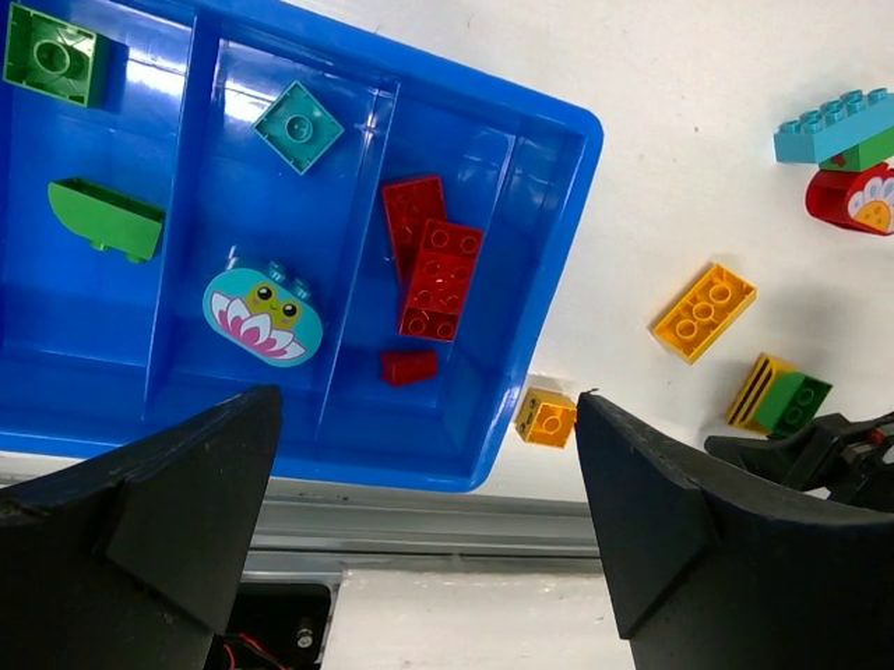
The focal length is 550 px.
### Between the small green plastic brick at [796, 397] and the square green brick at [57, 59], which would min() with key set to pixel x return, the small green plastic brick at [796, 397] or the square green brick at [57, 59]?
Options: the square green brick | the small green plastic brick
the square green brick

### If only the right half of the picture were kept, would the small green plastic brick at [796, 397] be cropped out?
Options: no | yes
no

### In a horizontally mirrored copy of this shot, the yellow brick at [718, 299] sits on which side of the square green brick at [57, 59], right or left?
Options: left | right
left

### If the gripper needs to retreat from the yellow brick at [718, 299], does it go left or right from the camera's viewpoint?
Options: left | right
left

